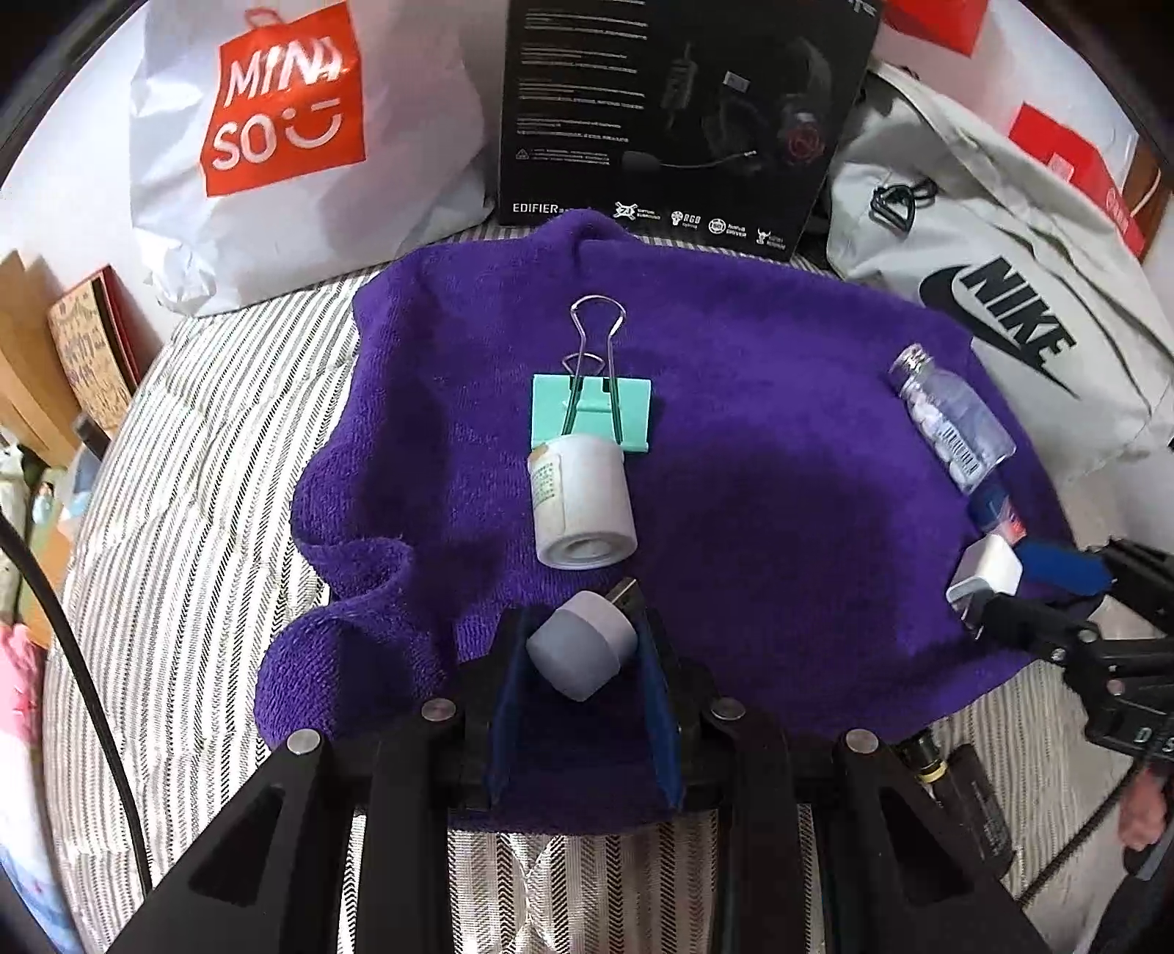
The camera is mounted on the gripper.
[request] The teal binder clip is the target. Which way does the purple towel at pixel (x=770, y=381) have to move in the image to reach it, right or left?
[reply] Left
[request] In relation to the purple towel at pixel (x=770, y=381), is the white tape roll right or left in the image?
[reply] Left
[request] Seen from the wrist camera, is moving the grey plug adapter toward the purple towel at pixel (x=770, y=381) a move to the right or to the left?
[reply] Right
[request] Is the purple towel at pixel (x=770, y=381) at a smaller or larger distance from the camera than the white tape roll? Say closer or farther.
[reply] Farther
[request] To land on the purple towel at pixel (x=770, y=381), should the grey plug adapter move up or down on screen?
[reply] Up
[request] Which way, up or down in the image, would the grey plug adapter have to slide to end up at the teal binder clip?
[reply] Up
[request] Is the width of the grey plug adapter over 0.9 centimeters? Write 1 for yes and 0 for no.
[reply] 1
